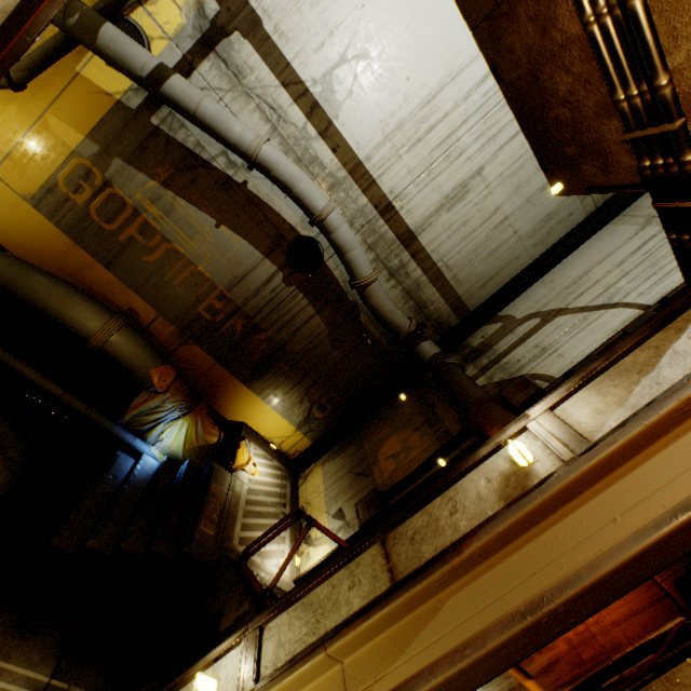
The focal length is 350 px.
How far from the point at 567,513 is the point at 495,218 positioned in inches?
295

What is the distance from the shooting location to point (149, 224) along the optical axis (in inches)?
278

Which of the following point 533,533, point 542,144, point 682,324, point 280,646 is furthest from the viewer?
point 542,144

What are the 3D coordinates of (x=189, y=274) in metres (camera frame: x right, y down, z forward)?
(-3.39, -1.54, 7.51)

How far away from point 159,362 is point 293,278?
3.32 metres

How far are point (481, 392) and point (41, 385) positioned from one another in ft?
25.6

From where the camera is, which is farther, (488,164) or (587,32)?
(488,164)

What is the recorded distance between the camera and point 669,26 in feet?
7.08

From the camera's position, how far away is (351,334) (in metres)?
8.53

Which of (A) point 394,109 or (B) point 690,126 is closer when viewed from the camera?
(B) point 690,126

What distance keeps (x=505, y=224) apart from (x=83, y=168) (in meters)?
8.88

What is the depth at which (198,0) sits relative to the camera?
595 centimetres

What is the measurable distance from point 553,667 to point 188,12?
10.6m

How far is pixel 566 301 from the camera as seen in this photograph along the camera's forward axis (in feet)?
23.2

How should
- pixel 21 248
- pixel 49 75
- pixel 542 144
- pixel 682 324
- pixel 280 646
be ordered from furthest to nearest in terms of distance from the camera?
pixel 21 248
pixel 49 75
pixel 542 144
pixel 280 646
pixel 682 324

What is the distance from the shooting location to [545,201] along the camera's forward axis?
8.03 metres

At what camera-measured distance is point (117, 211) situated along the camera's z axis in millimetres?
6891

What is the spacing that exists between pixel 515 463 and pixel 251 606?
3.75 metres

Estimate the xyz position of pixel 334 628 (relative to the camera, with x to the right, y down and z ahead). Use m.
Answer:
(-0.08, 2.03, 2.47)

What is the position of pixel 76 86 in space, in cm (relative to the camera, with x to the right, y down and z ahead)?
(-478, -458, 612)

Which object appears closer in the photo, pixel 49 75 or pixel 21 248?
pixel 49 75

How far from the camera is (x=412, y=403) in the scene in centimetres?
812

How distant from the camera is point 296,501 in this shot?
27.4 ft
